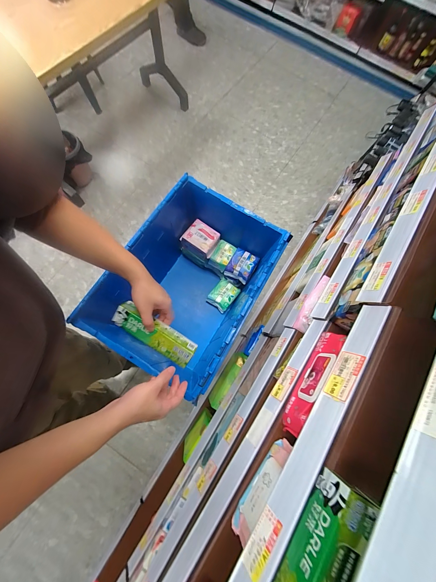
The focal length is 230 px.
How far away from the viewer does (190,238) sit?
3.027 feet

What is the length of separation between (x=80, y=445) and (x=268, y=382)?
0.459m

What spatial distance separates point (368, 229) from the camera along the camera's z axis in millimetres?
622

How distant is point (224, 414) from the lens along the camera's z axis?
2.888 ft

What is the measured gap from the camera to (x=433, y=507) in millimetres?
153

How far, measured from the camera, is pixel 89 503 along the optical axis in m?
1.239

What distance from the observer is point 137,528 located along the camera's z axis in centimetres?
113.7

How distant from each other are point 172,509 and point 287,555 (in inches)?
28.28

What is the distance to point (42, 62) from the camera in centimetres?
120.4

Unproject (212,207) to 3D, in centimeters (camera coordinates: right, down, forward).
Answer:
(-2.1, -30.7, 84.1)

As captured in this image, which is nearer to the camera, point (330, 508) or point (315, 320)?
point (330, 508)

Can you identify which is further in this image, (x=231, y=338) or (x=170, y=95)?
(x=170, y=95)

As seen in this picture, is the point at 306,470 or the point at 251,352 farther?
the point at 251,352

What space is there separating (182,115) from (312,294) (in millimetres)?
2323

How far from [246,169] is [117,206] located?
1.102m

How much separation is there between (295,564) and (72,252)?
54.5cm

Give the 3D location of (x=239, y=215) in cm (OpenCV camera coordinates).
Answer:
(7.6, -26.7, 79.9)

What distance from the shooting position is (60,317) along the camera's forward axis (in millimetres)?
424

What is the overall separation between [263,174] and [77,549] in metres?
2.686

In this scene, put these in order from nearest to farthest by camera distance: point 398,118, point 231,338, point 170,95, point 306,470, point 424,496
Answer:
point 424,496 < point 306,470 < point 231,338 < point 398,118 < point 170,95

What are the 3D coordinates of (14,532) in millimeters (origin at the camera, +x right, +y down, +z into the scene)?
(-1055, 1252, 1178)

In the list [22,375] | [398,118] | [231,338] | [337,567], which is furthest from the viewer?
[398,118]

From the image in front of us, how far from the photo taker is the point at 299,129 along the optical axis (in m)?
2.089
